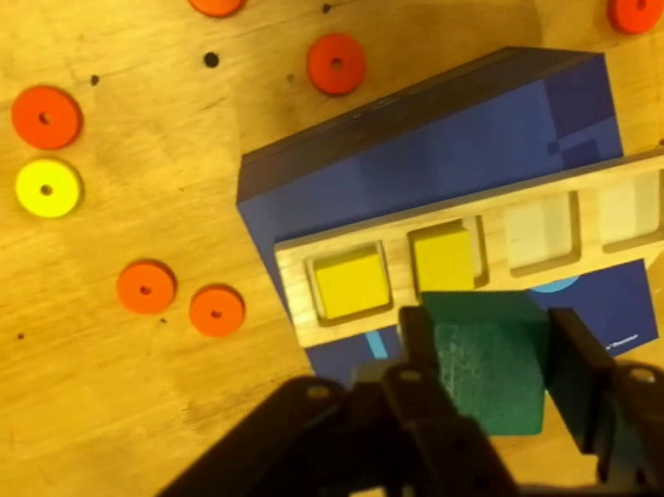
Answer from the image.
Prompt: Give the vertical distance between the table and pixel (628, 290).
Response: Its height is 115 millimetres.

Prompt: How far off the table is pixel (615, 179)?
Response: Its height is 135 millimetres.

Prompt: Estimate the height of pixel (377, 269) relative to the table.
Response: Its height is 135 millimetres.

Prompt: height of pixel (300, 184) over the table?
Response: It's 122 millimetres up.

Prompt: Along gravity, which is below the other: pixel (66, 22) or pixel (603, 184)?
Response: It's pixel (66, 22).

